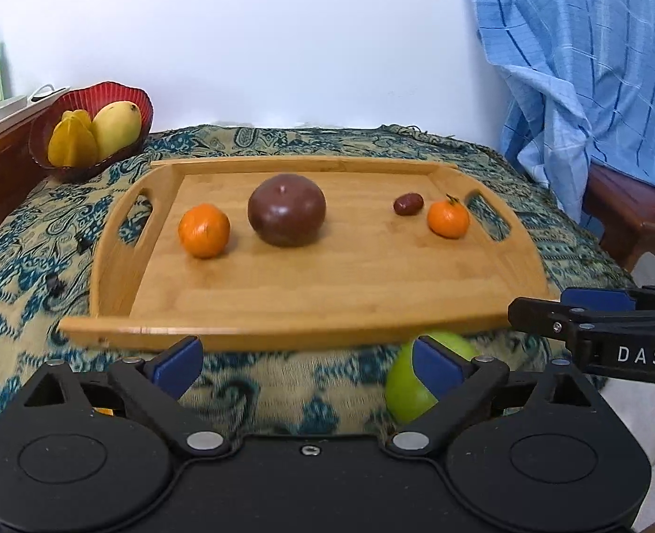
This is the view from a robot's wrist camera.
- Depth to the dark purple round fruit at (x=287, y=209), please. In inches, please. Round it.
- 10 in
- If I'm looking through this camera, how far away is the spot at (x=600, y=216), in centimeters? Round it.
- 52 cm
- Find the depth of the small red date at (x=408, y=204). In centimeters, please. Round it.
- 33 cm
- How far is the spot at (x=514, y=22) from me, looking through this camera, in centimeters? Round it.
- 54 cm
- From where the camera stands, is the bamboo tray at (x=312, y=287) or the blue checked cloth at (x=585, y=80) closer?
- the bamboo tray
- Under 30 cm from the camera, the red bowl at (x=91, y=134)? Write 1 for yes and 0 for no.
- 0
